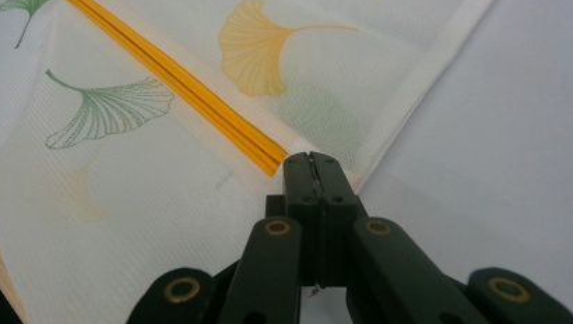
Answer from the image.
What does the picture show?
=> A black robotic gripper is at the end of a yellow-orange zipper on a pale, leaf-patterned fabric item lying on a white surface.
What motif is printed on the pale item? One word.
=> Leaves
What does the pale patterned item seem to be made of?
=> It seems to be made of a thin woven or mesh fabric.
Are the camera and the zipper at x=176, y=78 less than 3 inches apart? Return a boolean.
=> False
